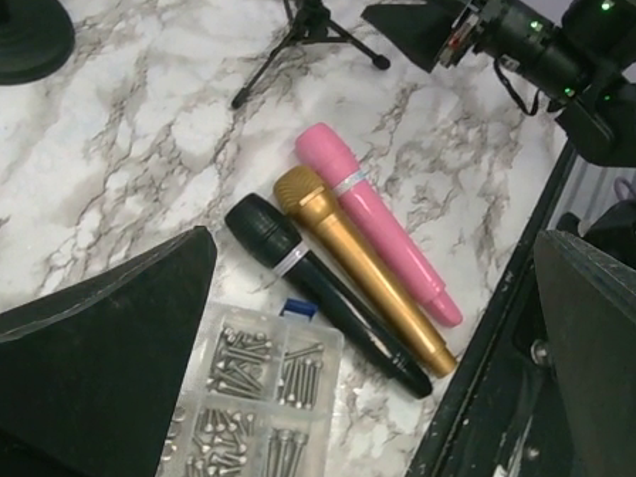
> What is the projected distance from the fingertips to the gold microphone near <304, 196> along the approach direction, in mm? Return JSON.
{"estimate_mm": 220}
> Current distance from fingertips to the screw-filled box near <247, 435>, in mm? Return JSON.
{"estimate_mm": 339}
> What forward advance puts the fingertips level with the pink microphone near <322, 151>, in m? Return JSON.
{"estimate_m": 0.274}
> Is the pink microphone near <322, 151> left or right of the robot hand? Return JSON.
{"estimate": "left"}
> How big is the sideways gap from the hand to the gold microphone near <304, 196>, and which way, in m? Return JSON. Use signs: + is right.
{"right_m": -0.079}
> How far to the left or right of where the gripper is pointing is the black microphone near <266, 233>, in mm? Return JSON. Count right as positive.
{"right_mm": -106}
